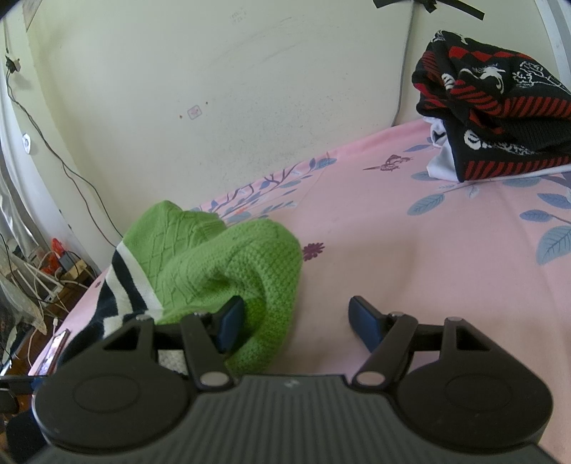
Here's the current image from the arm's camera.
farther from lens, the surface at x=320, y=224 or the surface at x=446, y=288	The surface at x=320, y=224.
camera-to-surface at x=281, y=216 distance	0.333 metres.
z offset the surface at x=376, y=38 from the surface at x=502, y=342	0.225 metres.
front-most of the surface at x=449, y=192, the surface at x=344, y=150	The surface at x=449, y=192.
